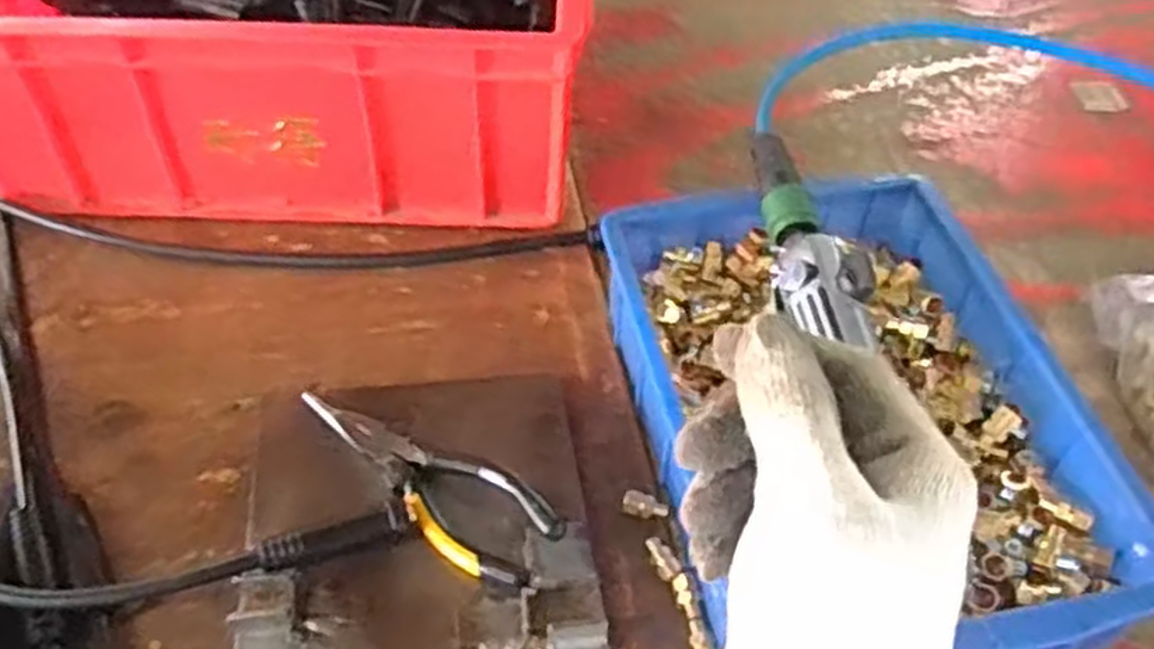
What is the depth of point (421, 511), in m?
0.479
